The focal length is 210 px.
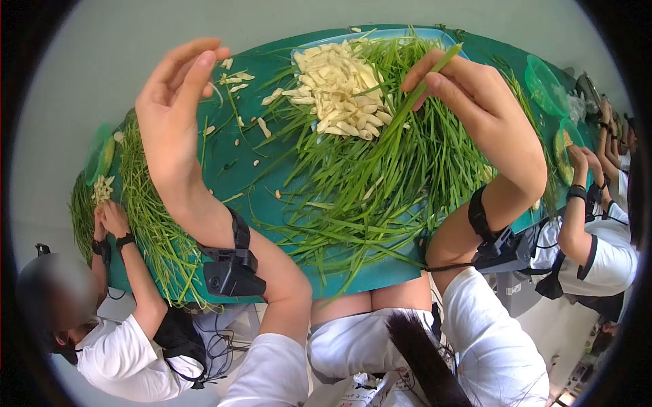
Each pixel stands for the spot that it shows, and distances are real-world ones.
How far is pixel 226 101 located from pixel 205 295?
1.406 feet

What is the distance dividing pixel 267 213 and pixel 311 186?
3.74 inches

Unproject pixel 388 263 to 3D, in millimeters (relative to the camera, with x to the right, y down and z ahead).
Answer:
(107, 111, 337)

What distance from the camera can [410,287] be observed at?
44.3 cm

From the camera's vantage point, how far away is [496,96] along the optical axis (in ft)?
0.28

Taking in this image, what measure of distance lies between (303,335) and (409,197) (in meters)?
0.27

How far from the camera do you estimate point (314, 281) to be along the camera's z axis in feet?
1.11

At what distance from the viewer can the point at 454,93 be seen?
109mm

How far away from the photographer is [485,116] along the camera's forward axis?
0.10 metres

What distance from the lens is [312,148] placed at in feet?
1.12

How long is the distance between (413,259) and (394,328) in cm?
12.5

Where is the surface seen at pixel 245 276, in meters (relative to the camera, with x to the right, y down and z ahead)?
(-0.074, 0.071, 0.170)

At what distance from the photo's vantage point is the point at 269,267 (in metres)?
0.25

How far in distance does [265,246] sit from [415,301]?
0.39 m

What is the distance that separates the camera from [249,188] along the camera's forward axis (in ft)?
1.21

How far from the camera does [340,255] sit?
33.4 cm

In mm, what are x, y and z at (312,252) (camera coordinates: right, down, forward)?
(-24, 89, 337)
